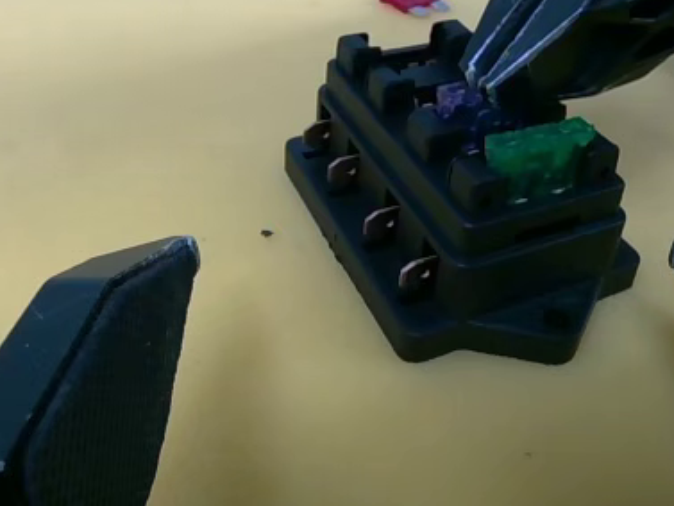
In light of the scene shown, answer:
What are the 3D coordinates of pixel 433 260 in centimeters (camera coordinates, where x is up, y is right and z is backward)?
(-0.1, 1.7, -12.6)

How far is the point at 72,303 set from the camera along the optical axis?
7.3 cm

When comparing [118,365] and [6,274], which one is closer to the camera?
[118,365]

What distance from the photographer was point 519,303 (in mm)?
129

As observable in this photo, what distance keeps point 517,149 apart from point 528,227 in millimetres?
14

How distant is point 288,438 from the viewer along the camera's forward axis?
4.60 inches

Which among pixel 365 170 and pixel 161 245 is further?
pixel 365 170

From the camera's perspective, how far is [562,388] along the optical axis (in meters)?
0.125

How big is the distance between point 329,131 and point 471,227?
0.177ft

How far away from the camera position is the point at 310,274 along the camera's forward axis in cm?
14.6

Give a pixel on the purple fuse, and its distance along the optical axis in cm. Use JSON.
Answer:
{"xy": [462, 104], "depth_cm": 12.7}

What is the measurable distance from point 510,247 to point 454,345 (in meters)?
0.022

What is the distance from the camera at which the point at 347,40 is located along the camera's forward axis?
0.150 m

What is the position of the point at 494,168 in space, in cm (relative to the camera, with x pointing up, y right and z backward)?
(1.4, 2.6, -11.7)

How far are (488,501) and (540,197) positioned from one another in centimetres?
5.0

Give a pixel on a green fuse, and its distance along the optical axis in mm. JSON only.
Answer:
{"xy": [540, 152], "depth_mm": 116}

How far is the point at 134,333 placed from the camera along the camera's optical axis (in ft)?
0.259

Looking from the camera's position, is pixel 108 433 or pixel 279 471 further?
pixel 279 471

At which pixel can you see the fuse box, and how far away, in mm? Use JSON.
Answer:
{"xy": [458, 202], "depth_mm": 121}

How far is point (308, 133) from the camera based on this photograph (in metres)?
0.161
